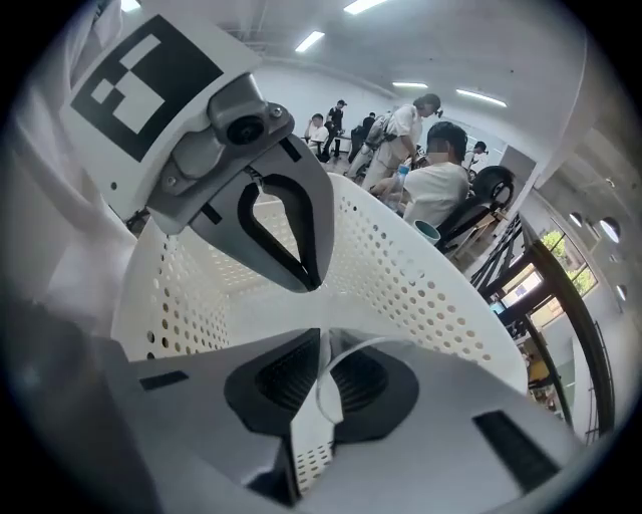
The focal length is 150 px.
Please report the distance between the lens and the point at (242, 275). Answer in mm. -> 264
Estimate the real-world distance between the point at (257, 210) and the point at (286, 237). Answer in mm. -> 69
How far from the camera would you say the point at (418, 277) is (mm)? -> 153
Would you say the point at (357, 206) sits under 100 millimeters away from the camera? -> no
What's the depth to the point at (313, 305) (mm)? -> 294
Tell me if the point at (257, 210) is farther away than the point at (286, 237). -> no
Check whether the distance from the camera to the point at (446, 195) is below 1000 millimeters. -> yes
